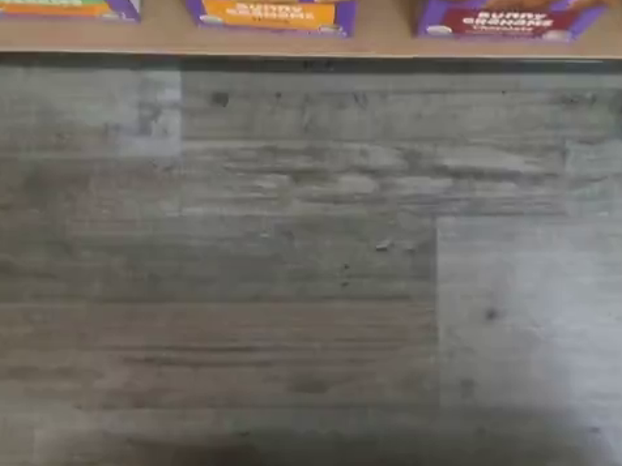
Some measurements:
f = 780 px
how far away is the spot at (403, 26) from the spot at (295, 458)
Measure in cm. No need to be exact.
41 cm or so.
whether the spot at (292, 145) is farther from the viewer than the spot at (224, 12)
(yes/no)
Yes
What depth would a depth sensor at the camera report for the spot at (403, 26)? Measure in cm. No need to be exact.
It's about 71 cm away.
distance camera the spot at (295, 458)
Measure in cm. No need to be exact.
The camera is 75 cm from the spot at (295, 458).
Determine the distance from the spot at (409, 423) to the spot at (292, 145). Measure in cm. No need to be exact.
The distance is about 29 cm.
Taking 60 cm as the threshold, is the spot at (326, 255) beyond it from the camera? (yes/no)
Yes
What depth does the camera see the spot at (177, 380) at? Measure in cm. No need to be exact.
It's about 75 cm away.
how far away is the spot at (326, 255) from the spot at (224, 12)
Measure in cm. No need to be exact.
approx 24 cm
